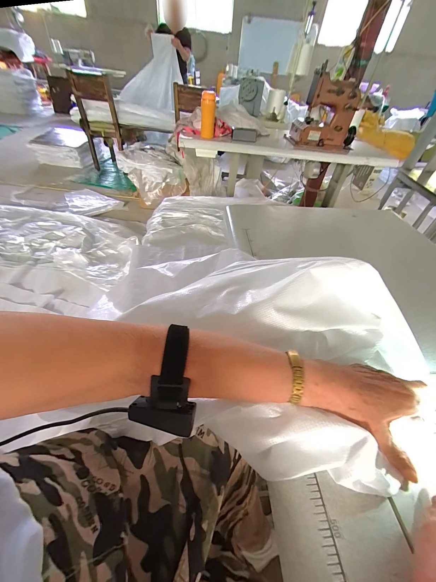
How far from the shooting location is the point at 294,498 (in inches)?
8.59

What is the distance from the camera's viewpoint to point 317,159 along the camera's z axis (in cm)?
129.0

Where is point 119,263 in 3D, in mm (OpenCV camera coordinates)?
(-584, -162, 1365)

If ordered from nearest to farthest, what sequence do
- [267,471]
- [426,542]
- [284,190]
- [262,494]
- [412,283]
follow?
[426,542] → [267,471] → [262,494] → [412,283] → [284,190]

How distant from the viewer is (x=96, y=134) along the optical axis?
223.9 centimetres

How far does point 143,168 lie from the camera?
1.610 metres

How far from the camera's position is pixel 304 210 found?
67.8 cm

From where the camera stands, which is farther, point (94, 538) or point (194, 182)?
point (194, 182)

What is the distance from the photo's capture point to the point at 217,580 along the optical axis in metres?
0.346

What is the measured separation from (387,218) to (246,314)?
2.220 feet

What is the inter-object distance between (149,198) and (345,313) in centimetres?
170.2

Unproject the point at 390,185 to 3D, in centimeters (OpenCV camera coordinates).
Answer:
(113.7, -69.1, 151.2)

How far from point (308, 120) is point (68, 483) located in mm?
1527

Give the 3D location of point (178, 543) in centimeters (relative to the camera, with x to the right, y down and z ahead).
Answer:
(-5.3, 33.9, 30.9)

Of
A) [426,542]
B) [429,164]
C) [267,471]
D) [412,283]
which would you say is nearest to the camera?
[426,542]

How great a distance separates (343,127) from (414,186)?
74.8cm

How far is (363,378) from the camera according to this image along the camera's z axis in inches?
9.40

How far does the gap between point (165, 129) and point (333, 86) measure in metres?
1.489

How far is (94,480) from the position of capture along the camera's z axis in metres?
0.303

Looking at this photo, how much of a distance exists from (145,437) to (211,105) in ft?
3.921

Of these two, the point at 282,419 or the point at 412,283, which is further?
the point at 412,283

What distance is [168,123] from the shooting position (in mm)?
1896

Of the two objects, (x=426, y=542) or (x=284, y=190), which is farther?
(x=284, y=190)
